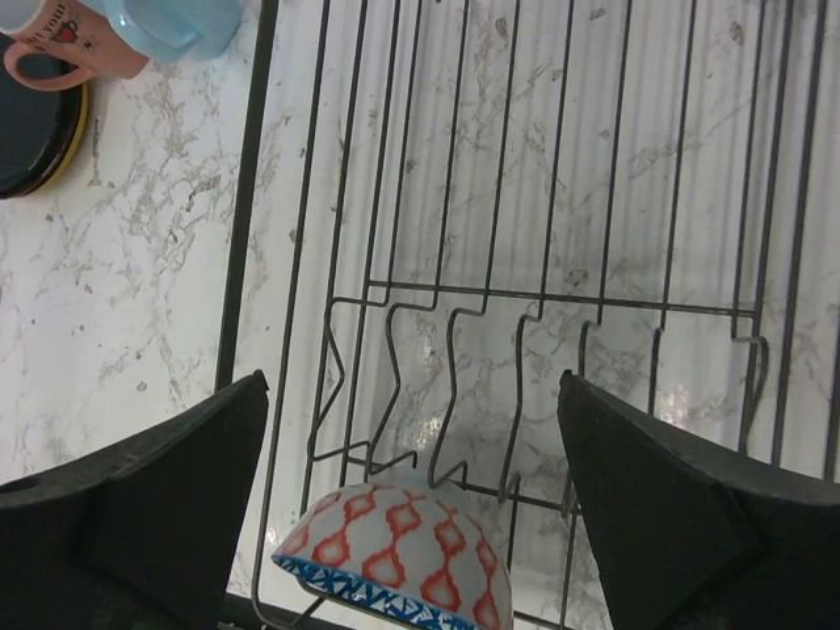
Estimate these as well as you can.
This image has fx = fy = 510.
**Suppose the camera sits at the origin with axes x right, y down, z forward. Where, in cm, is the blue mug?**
(-16.2, -18.4, 32.5)

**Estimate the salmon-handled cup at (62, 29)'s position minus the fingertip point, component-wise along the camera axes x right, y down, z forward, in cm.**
(-24.6, -22.0, 20.5)

